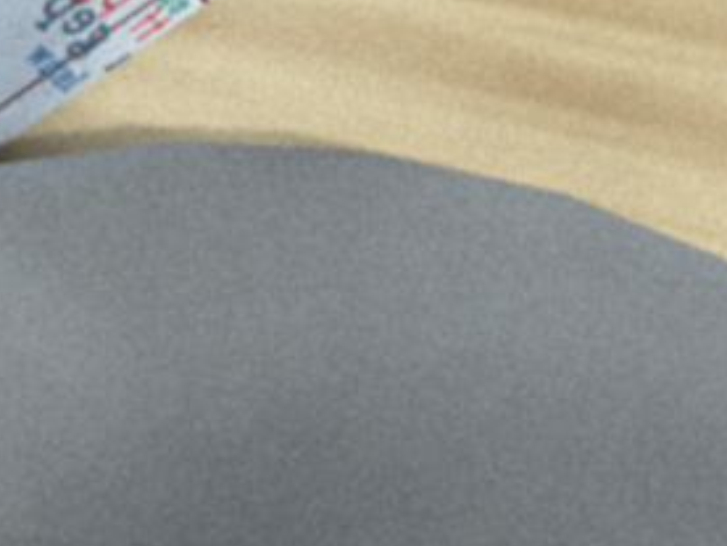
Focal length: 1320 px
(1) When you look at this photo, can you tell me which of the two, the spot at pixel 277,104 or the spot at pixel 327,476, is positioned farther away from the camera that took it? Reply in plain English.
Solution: Between the spot at pixel 277,104 and the spot at pixel 327,476, the one lying at greater depth is the spot at pixel 277,104.
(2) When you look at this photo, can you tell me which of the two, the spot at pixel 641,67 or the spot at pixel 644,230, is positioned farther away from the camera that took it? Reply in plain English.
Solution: Between the spot at pixel 641,67 and the spot at pixel 644,230, the one lying at greater depth is the spot at pixel 641,67.
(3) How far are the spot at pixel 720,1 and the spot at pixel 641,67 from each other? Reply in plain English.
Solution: The vector from the spot at pixel 720,1 to the spot at pixel 641,67 has a length of 1.0 cm.
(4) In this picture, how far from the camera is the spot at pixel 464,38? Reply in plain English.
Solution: The depth of the spot at pixel 464,38 is 13.8 cm.
